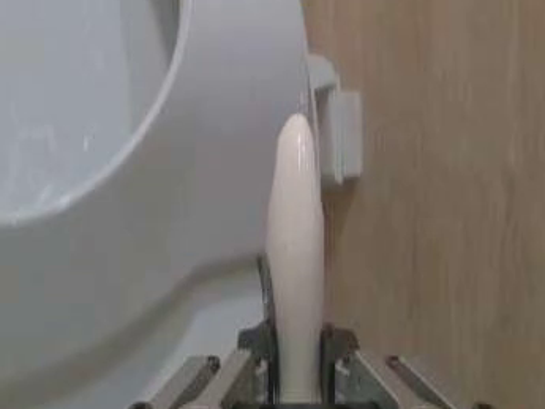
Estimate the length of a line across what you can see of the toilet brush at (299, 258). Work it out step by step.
Physical size ≈ 2.1 cm
Edge pixels: (266, 259), (322, 258)
Apparent size = √((322 − 266)² + (259 − 258)²) = 56 px
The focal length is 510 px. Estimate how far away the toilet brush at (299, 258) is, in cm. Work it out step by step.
Distance from the camera = focal length × physical size / apparent size = 510 × 2.1 / 56 = 19.1 cm
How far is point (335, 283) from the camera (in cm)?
76.8
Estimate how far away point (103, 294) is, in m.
0.252
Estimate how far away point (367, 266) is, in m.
0.721
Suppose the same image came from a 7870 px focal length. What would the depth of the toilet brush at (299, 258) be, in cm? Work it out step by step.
Distance from the camera = focal length × physical size / apparent size = 7870 × 2.1 / 56 = 295.1 cm
